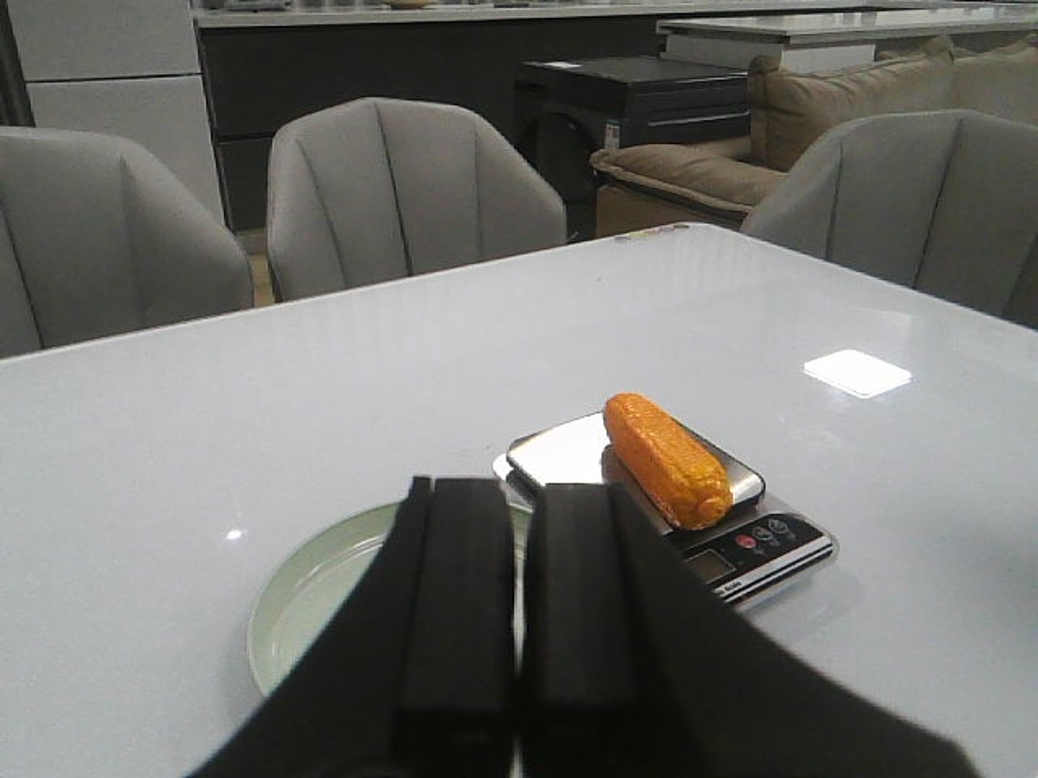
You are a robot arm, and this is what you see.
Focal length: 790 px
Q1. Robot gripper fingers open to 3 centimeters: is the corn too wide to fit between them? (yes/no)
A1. Yes

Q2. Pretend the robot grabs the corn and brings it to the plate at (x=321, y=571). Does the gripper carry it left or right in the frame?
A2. Left

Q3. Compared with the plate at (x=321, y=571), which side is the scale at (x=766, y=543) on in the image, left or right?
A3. Right

